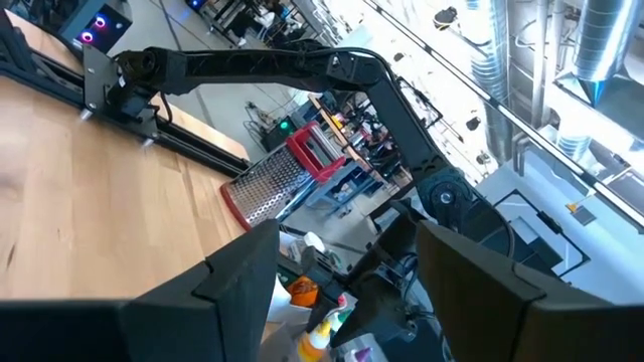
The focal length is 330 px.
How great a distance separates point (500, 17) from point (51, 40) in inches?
156.32

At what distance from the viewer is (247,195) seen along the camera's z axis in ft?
2.23

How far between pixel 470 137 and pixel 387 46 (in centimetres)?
190.6

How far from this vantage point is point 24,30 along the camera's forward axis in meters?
0.54

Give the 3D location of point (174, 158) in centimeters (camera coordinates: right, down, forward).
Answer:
(-28.7, -3.9, 64.2)

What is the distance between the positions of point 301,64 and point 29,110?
372 millimetres

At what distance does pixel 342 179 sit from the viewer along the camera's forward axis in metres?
4.00

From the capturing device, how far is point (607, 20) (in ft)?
7.04

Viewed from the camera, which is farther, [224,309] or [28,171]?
[28,171]

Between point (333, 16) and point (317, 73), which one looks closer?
point (317, 73)

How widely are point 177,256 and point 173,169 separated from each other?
203 mm

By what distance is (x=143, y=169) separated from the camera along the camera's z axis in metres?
0.54

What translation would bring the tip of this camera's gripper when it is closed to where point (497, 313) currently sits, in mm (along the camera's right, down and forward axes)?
(26, 9, -43)

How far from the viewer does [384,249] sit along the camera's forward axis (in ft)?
1.35

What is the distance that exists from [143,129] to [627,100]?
12.721 feet

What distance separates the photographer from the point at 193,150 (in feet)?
2.25

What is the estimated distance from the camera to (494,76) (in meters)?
4.18

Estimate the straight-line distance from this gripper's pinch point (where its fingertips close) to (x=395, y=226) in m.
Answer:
0.32

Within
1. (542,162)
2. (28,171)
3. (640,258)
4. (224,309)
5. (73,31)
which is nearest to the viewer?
(224,309)

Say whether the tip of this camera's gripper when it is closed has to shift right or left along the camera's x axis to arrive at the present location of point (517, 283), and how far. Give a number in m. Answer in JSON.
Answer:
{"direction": "right", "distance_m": 0.029}

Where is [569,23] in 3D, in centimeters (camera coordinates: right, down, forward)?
(237.8, -147.8, 309.0)

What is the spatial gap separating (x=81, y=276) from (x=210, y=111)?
3.19m

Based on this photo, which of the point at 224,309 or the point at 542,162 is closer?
the point at 224,309

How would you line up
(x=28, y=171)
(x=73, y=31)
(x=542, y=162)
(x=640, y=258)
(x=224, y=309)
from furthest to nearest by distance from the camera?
(x=542, y=162) → (x=640, y=258) → (x=73, y=31) → (x=28, y=171) → (x=224, y=309)

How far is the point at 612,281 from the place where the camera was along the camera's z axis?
12.214ft

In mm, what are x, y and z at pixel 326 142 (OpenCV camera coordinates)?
(13, -75, 678)

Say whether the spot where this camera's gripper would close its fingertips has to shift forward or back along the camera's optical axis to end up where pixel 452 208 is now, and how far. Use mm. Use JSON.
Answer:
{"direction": "forward", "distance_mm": 271}
